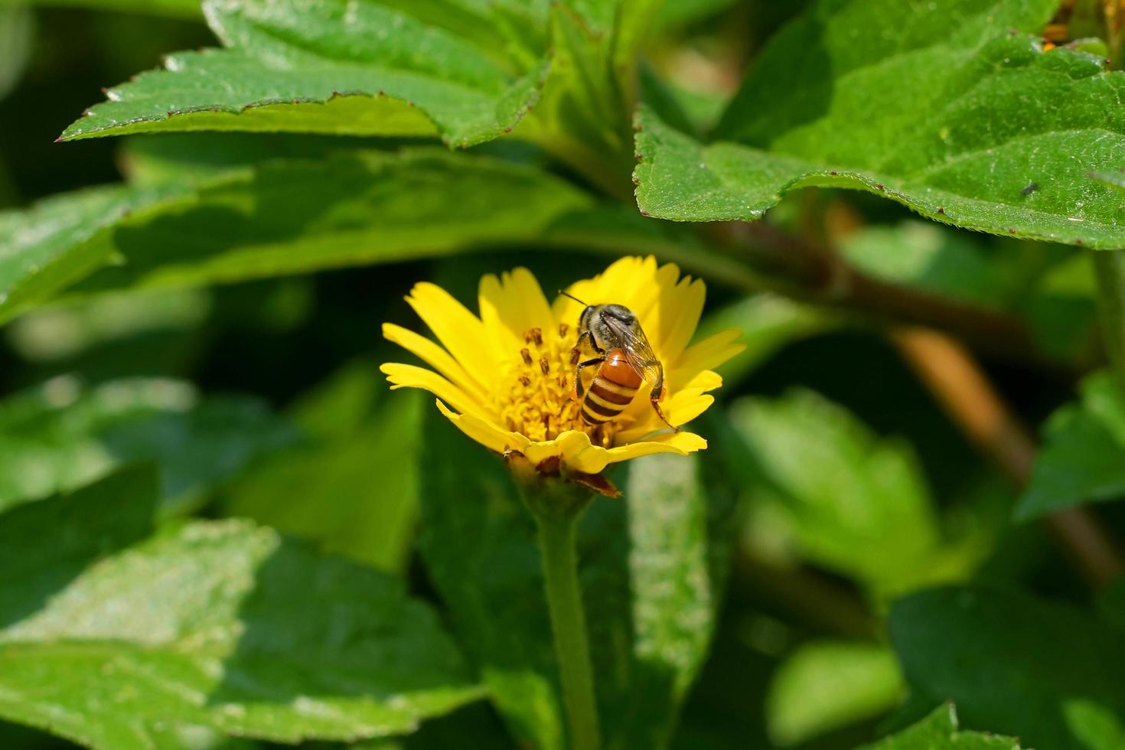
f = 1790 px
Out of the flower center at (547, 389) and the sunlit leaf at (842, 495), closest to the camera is the flower center.
